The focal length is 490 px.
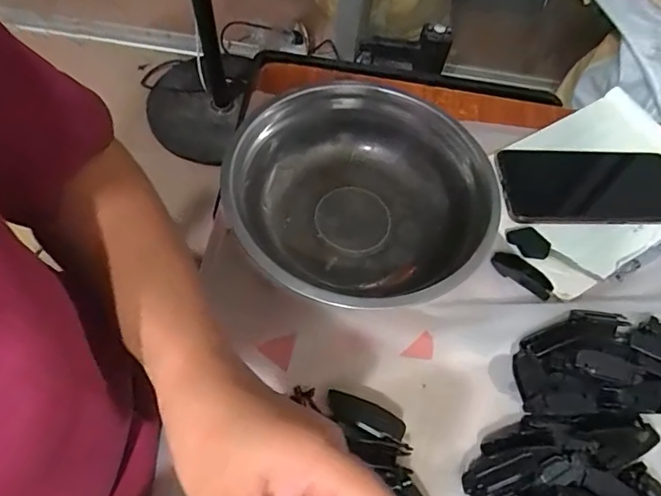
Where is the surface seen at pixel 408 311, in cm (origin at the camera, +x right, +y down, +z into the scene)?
(5.9, 4.9, 37.0)

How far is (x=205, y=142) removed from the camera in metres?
1.176

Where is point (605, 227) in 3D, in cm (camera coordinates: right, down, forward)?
(24.0, -1.8, 42.0)

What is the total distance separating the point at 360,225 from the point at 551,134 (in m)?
0.208

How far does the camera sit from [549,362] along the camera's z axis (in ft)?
1.146

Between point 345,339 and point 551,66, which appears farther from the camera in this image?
point 551,66

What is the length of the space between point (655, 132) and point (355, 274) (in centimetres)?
32.8

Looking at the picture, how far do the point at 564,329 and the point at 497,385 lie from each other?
0.214ft

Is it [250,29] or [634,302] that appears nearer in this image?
[634,302]

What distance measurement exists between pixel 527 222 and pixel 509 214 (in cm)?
1.8

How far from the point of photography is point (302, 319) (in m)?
0.345

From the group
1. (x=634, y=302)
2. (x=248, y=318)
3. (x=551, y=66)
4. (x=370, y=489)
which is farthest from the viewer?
(x=551, y=66)

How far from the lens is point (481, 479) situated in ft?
0.999

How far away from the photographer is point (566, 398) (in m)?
0.325

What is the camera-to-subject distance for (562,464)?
31.1cm

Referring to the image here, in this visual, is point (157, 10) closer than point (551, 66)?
No

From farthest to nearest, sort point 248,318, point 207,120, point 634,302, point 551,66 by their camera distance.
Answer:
point 551,66, point 207,120, point 634,302, point 248,318

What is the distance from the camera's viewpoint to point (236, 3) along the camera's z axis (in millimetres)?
1651

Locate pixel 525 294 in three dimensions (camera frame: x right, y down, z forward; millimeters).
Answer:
(157, 37, 388)

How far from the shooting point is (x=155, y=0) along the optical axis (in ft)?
5.932

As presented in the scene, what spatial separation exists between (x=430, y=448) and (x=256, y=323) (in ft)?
0.478

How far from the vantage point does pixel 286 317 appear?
0.345 meters

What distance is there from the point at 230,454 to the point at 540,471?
8.36 inches
